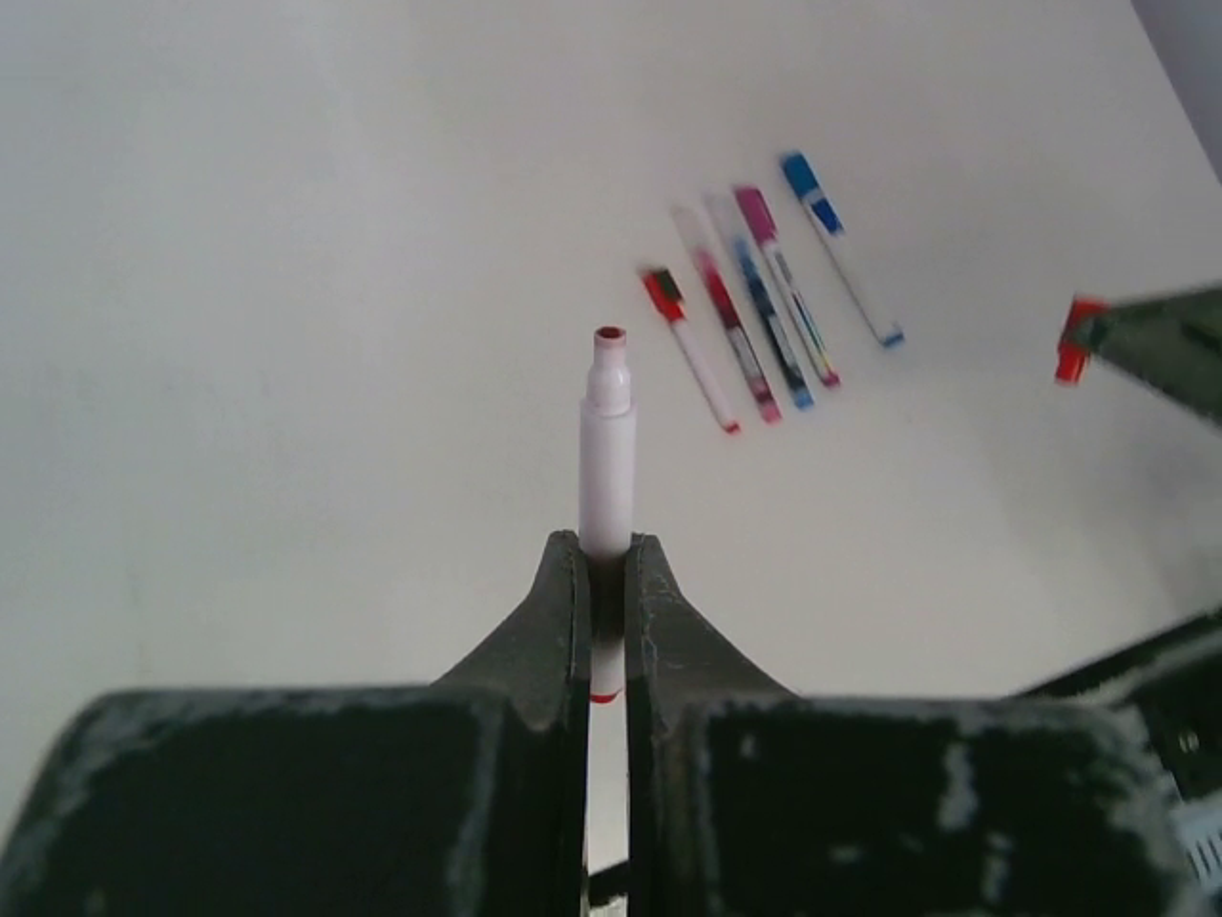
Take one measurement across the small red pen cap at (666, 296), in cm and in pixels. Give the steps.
Physical size ~ 3.4 cm
Edges: (652, 267), (678, 320)
Apparent size = sqrt((678 - 652)**2 + (320 - 267)**2) = 59 px
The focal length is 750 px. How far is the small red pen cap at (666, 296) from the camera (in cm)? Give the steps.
Depth = focal length * physical size / apparent size = 750 * 3.4 / 59 = 43.2 cm
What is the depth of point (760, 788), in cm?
3.2
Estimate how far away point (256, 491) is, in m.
0.338
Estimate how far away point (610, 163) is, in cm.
45.1
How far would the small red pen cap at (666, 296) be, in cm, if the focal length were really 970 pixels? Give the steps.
Depth = focal length * physical size / apparent size = 970 * 3.4 / 59 = 55.9 cm
